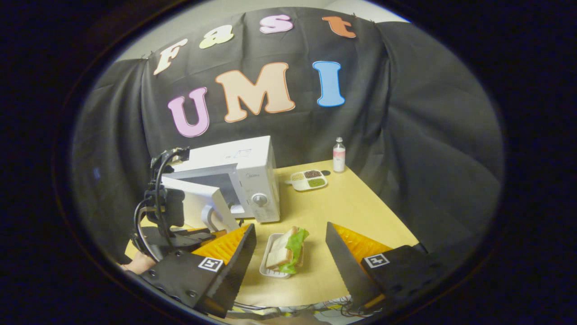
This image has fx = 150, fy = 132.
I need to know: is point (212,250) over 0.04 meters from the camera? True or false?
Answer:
True.
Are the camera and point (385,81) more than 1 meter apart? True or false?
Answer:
False.
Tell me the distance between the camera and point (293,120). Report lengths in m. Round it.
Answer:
0.69 meters.
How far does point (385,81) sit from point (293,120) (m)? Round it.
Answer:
0.64 meters.
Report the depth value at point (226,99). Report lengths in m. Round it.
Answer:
0.60 meters.
